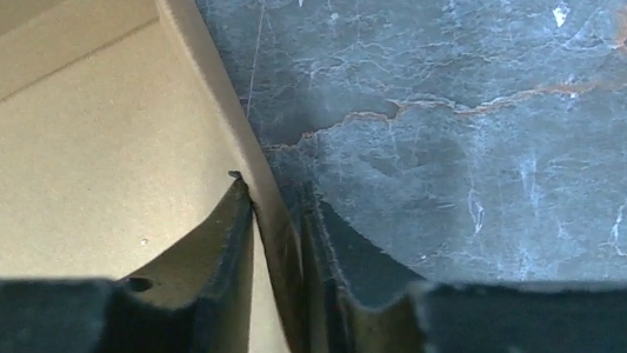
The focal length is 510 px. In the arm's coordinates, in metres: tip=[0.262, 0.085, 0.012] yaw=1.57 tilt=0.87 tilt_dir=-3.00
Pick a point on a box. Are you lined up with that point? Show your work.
Box: at (20, 135)
Spot straight below the gripper: (279, 187)
Offset right in the picture: about -0.088 m
Offset up in the picture: about 0.016 m
Picture right, in the arm's axes = (cos(yaw), sin(yaw)) = (cos(1.57), sin(1.57)) = (0.001, 1.000)
Picture up, in the arm's axes = (-sin(yaw), cos(yaw)) = (-1.000, 0.001)
Move = offset right * picture right + offset up * picture up = -0.088 * (0.001, 1.000) + 0.016 * (-1.000, 0.001) = (-0.016, -0.088) m
Goal = tip + move = (0.262, 0.085) + (-0.016, -0.088) = (0.246, -0.003) m
Distance to move = sqrt((-0.016)^2 + (-0.088)^2) = 0.089 m
Lined up (within 0.02 m)? 0.089 >= 0.02, so no
